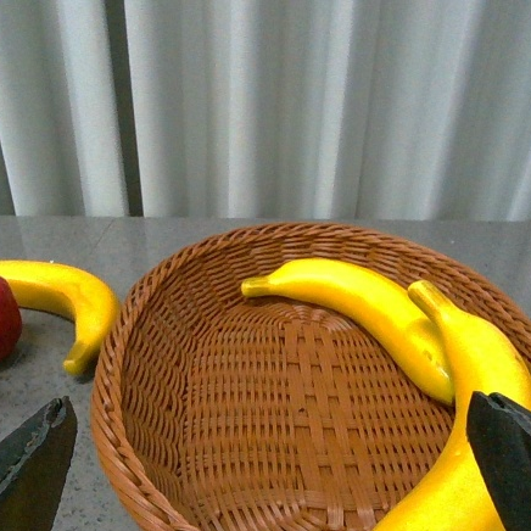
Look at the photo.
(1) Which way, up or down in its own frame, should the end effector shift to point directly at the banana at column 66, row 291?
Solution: down
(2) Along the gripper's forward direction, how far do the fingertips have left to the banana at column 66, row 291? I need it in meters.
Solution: 0.267
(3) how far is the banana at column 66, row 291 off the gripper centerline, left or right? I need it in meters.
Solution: left: 0.132
